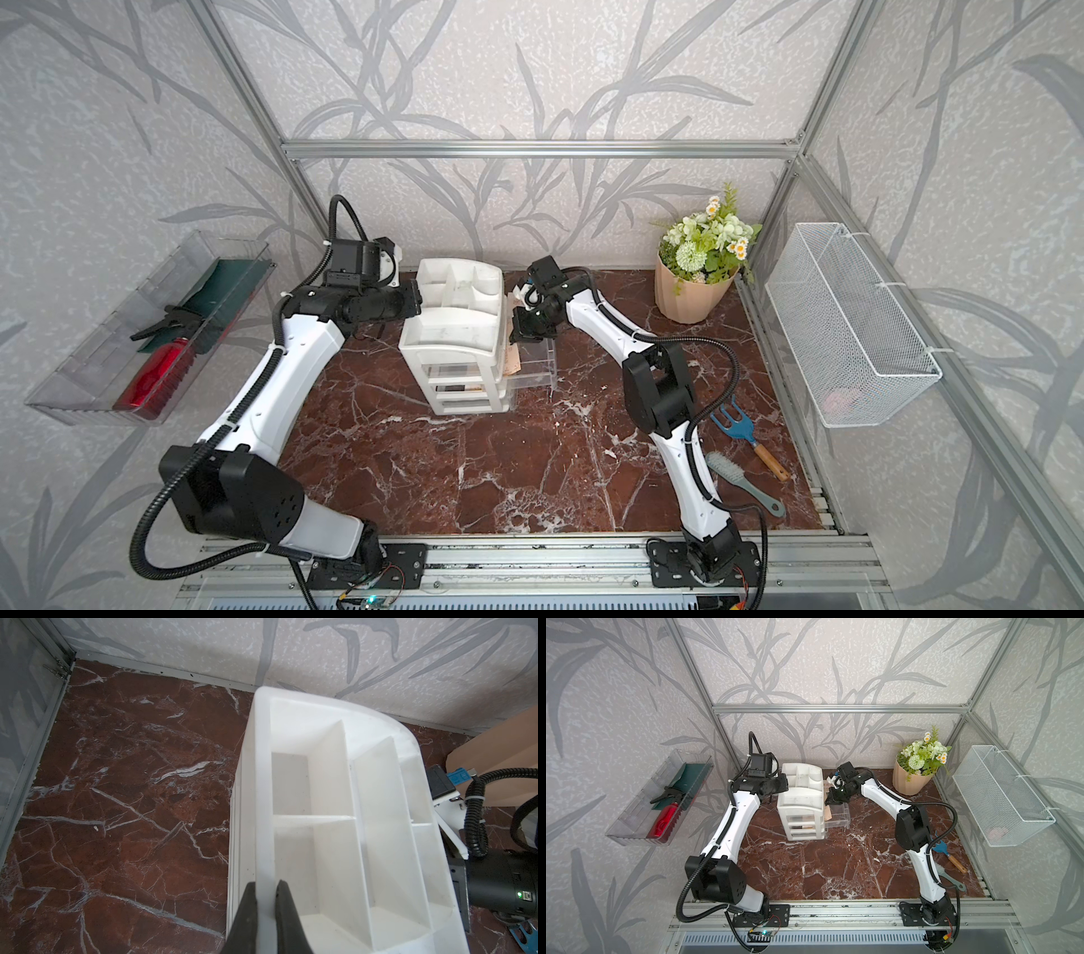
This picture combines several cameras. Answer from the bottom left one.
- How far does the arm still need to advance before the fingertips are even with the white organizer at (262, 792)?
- 1.5 cm
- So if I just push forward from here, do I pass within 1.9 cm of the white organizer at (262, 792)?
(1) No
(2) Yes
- 1
